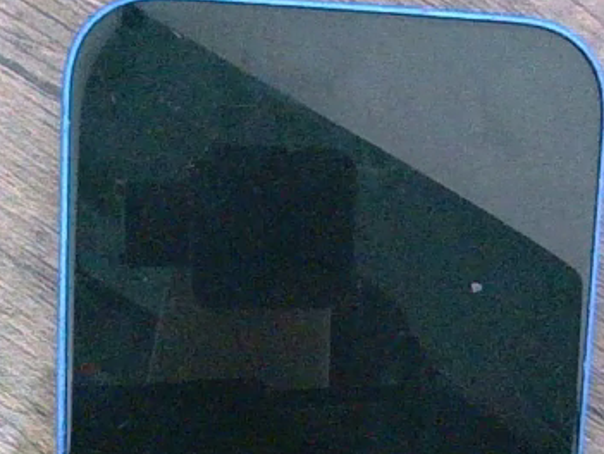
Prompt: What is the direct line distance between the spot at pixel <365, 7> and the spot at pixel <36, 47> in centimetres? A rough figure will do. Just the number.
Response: 4

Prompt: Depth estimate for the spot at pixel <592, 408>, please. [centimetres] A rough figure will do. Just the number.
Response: 10

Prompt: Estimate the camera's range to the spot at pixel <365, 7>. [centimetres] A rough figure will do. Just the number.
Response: 9

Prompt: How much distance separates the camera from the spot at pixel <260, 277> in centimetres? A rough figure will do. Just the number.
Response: 9

